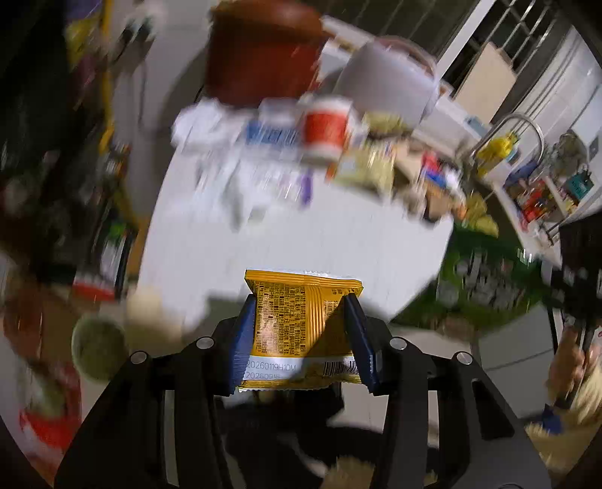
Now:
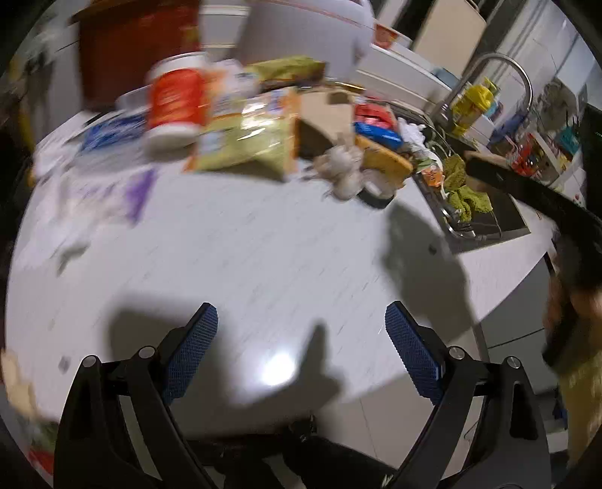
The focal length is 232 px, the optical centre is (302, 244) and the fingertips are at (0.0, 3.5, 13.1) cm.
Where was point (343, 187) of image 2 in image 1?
[415, 210]
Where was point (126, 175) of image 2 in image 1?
[288, 171]
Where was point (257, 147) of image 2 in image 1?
[377, 177]
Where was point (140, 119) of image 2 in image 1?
[291, 131]
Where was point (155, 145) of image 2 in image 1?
[311, 157]
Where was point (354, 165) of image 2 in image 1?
[422, 198]
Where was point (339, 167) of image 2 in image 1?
[415, 199]
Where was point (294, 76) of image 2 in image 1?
[391, 129]
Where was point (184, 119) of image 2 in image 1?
[337, 146]
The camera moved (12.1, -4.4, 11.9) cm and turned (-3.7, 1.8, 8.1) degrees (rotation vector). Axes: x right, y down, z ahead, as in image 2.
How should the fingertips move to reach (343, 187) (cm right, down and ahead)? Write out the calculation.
Match in image 1: (415, 210)
Lens distortion: too large to triangulate
Estimated depth ~ 23.0 cm
Right of the camera ~ 4.2 cm
Down from the camera ~ -5.9 cm
Offset = (right, down, depth) - fingertips = (4.2, -5.9, 23.0) - (0.0, 3.5, 13.1) = (4.2, -9.4, 9.9) cm
If I closed now, would that point be between the fingertips? no
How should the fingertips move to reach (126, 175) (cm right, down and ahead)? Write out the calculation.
Match in image 1: (288, 171)
Lens distortion: too large to triangulate
Estimated depth ~ 16.0 cm
Right of the camera ~ -16.2 cm
Down from the camera ~ -6.4 cm
Offset = (right, down, depth) - fingertips = (-16.2, -6.4, 16.0) - (0.0, 3.5, 13.1) = (-16.2, -9.9, 2.9) cm
If I closed now, would that point be between the fingertips? no
